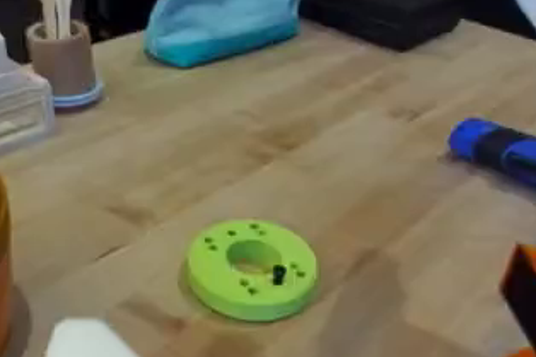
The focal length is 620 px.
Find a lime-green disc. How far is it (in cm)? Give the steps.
Pixel: (250, 265)
Opposite edges: (186, 269), (316, 269)
Apparent span = 316 − 186 = 130 px
Physical span ≈ 8.6 cm
Depth = focal length × physical span ÷ apparent span = 620 × 8.6 ÷ 130 = 41.0 cm
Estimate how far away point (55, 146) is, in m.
0.556
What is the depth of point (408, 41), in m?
0.793
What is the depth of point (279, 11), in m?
0.763
